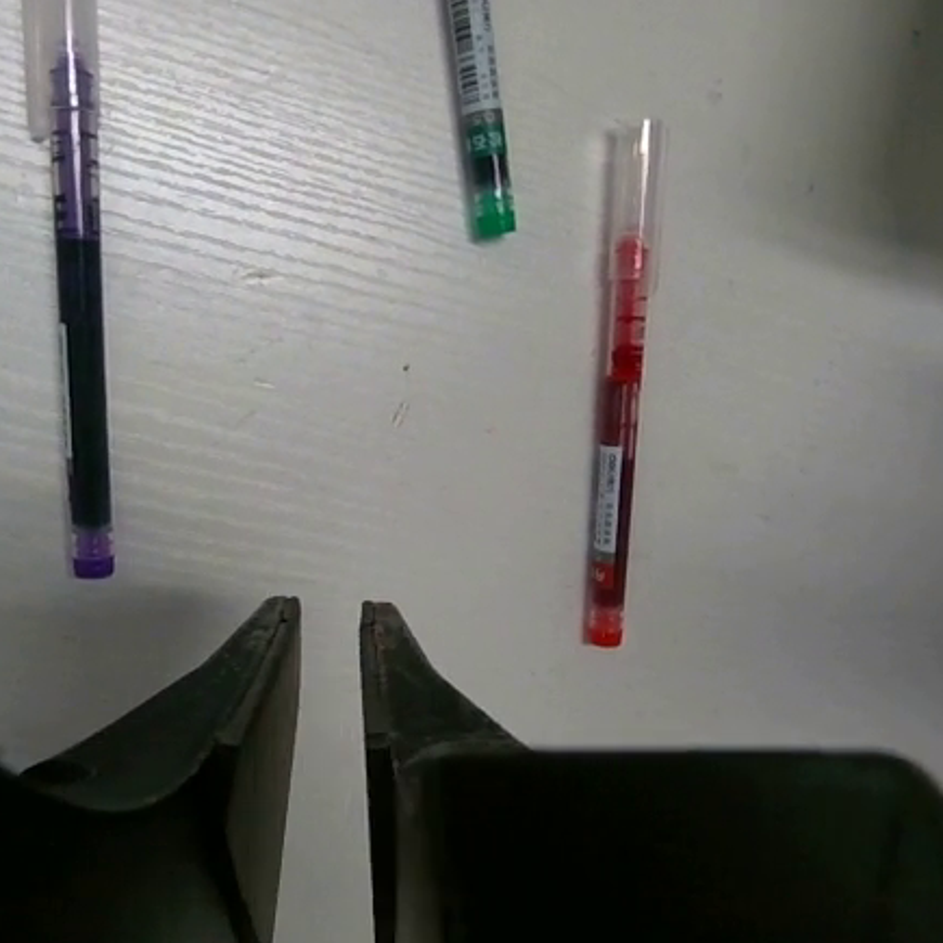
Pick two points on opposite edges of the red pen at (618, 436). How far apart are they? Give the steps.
Real size ≈ 14.1 cm
Opposite edges: (608, 647), (633, 125)
Size in pixels = sqrt((633 - 608)^2 + (647 - 125)^2) = 523 px
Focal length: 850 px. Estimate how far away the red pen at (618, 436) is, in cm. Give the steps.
Depth = focal length * real size / size in pixels = 850 * 14.1 / 523 = 22.9 cm
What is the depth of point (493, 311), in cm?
22.0
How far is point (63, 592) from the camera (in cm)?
20.3
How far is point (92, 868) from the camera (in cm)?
4.8
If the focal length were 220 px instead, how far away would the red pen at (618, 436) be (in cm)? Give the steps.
Depth = focal length * real size / size in pixels = 220 * 14.1 / 523 = 5.9 cm
